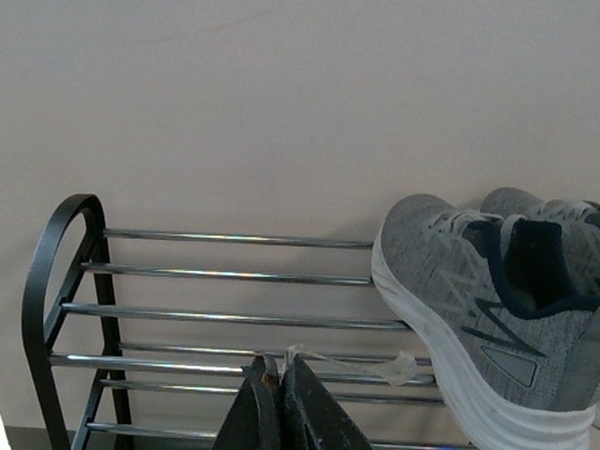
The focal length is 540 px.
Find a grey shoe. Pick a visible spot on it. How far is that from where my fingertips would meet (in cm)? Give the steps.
Where the fingertips would meet: pixel (272, 368), depth ≈ 10.2 cm
Grey shoe: pixel (522, 347), depth ≈ 29.8 cm
Forward = object depth - fingertip depth = 29.8 - 10.2 = 19.6 cm
Right of the fingertips ≈ 15.6 cm
Down from the fingertips ≈ 3.1 cm
Distance = sqrt(forward^2 + right^2 + down^2) = sqrt(19.6^2 + 15.6^2 + 3.1^2) = 25.2 cm
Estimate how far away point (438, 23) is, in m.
0.450
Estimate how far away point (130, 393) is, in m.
0.705
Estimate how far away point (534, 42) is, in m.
0.457
